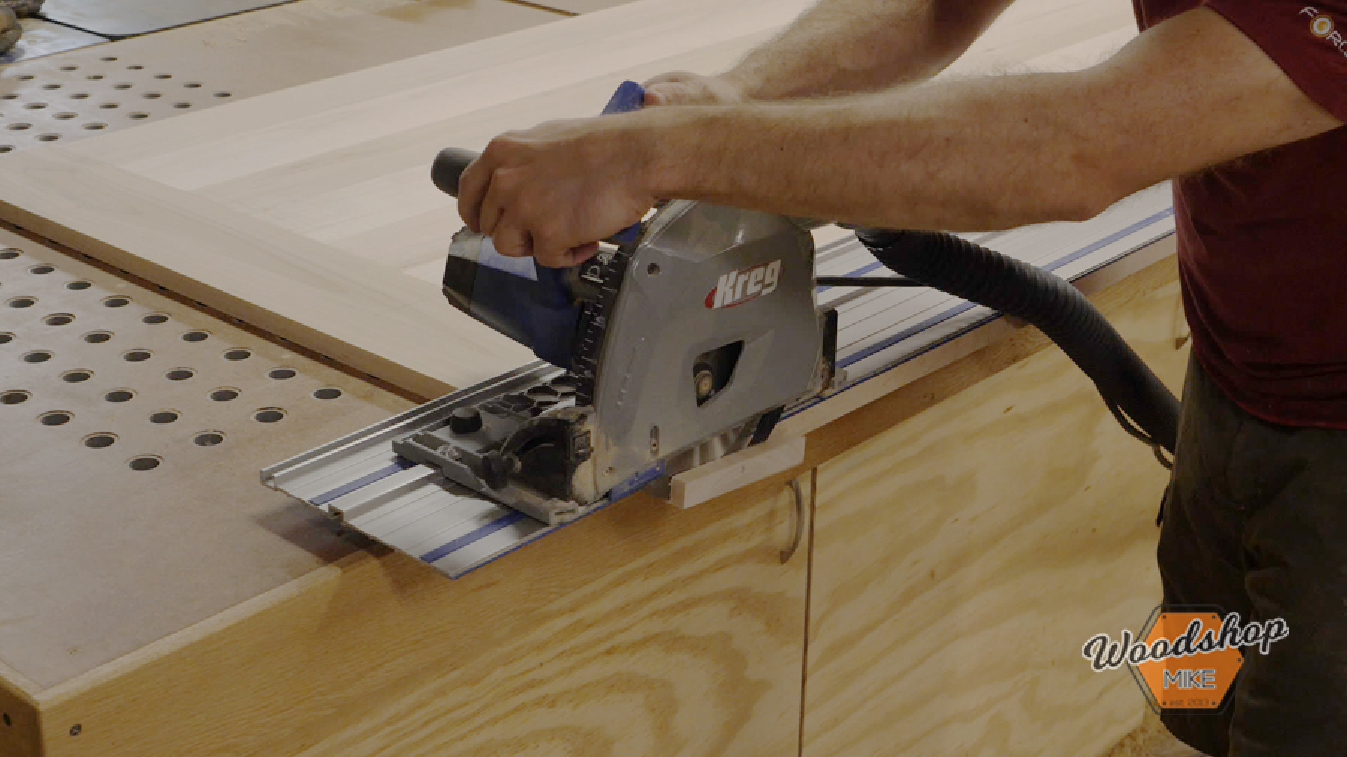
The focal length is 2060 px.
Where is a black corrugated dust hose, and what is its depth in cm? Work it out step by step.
Location: (1042, 313)
Edges: (859, 229), (1177, 412)
Size in the image = √((1177 − 859)² + (412 − 229)²) = 367 px
Actual size ≈ 27.8 cm
Distance from the camera = focal length × actual size ÷ size in the image = 2060 × 27.8 ÷ 367 = 156.0 cm
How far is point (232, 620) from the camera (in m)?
1.17
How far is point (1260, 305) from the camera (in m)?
1.48
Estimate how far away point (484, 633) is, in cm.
133.3
